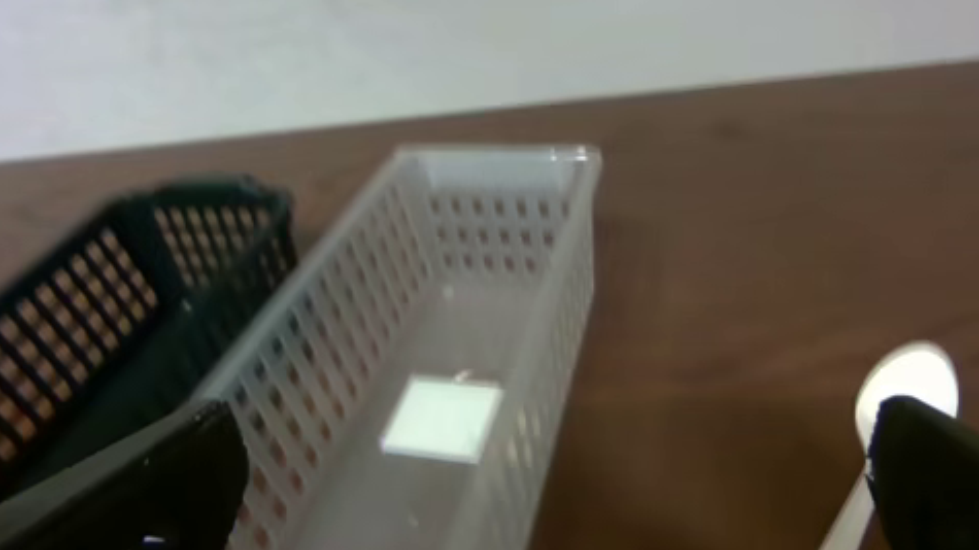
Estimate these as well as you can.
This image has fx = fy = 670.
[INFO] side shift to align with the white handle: 126 mm right
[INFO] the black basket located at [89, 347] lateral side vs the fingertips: Left
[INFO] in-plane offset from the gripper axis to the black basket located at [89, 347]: 258 mm left and 155 mm down
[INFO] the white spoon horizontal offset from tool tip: 170 mm right
